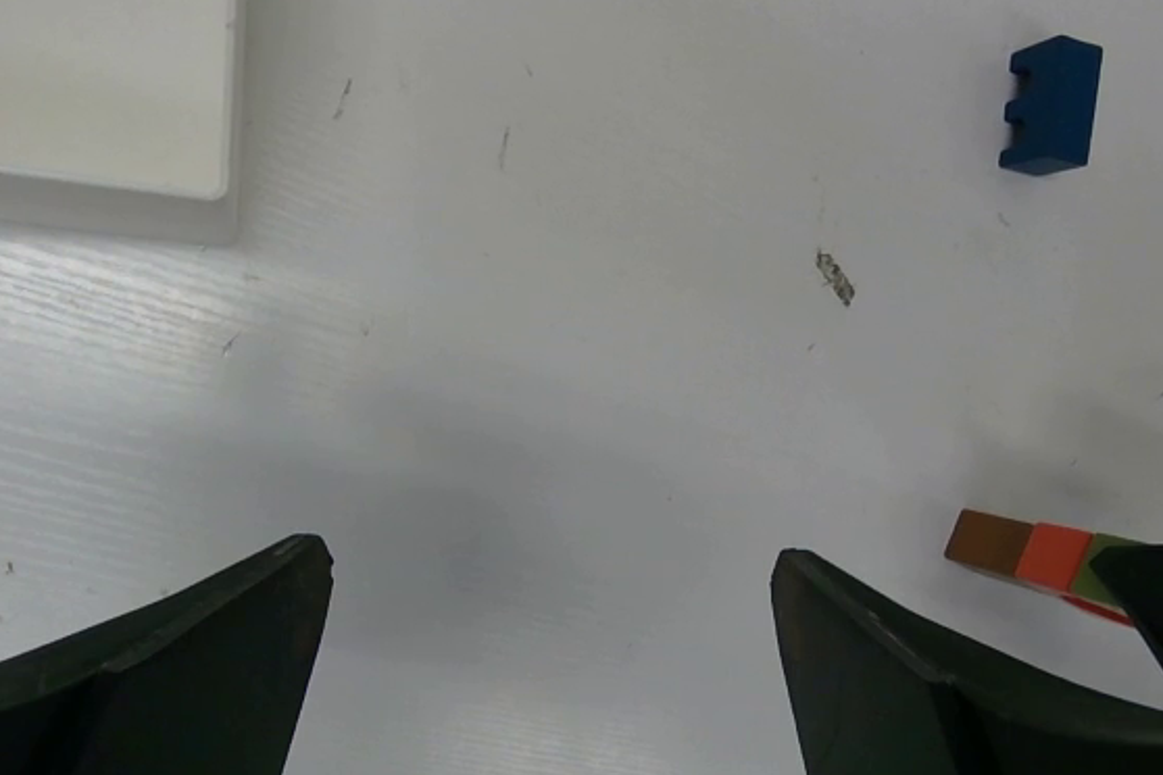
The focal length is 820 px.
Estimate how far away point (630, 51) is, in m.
0.35
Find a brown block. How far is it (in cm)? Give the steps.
Pixel: (988, 542)
Edge pixels: (978, 570), (996, 517)
Size in the image = √((996 - 978)² + (570 - 517)²) = 56 px
Actual size ≈ 3.0 cm
Depth = focal length × actual size / size in the image = 820 × 3.0 / 56 = 43.9 cm
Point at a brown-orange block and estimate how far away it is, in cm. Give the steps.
Pixel: (1053, 553)
Edge pixels: (1039, 588), (1065, 528)
Size in the image = √((1065 - 1039)² + (588 - 528)²) = 65 px
Actual size ≈ 3.0 cm
Depth = focal length × actual size / size in the image = 820 × 3.0 / 65 = 37.8 cm
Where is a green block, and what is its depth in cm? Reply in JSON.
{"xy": [1086, 586], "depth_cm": 35.9}
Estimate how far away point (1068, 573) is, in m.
0.37
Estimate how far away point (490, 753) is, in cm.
36.7
